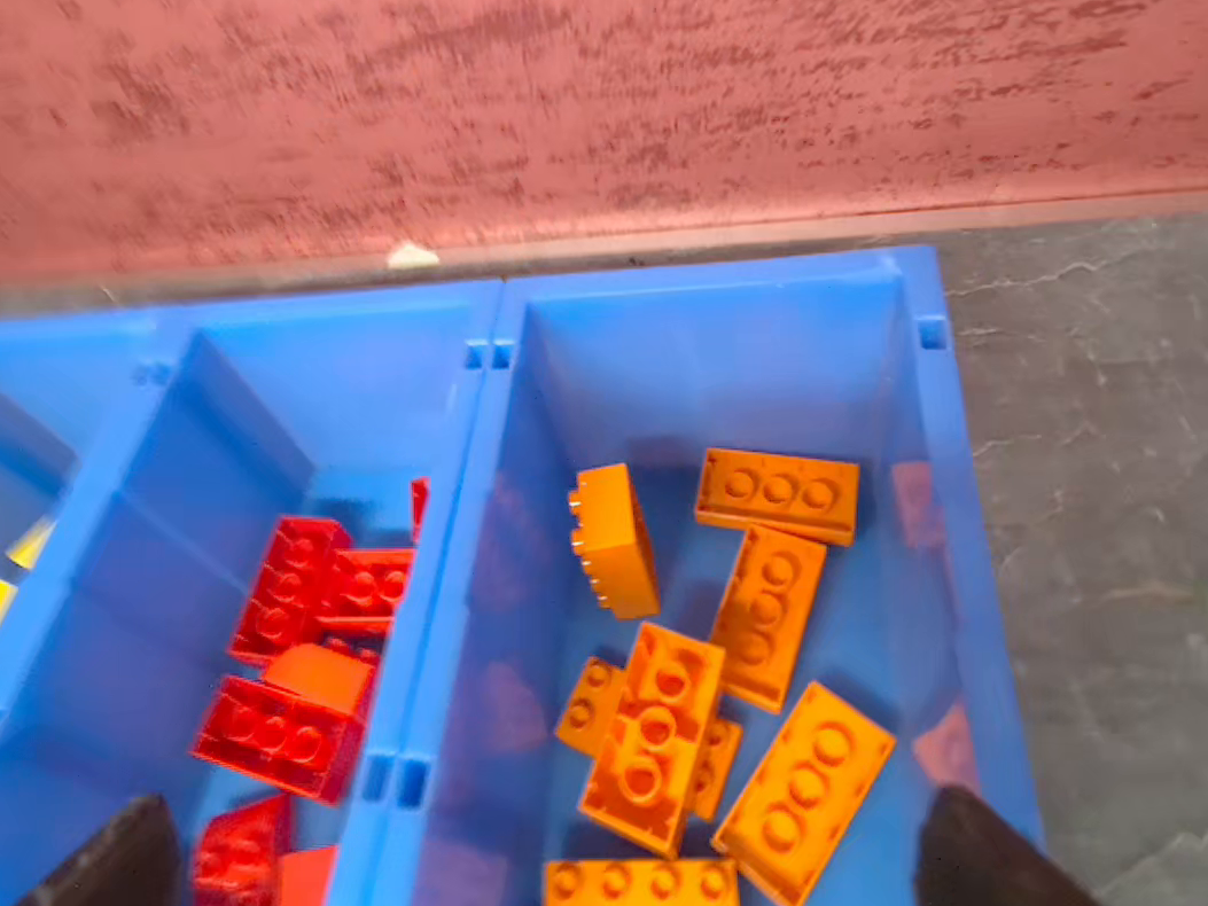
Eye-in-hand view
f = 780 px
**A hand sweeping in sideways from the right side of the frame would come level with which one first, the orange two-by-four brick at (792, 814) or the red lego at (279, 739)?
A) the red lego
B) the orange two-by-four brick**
B

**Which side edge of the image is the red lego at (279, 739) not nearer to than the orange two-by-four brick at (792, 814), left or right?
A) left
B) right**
B

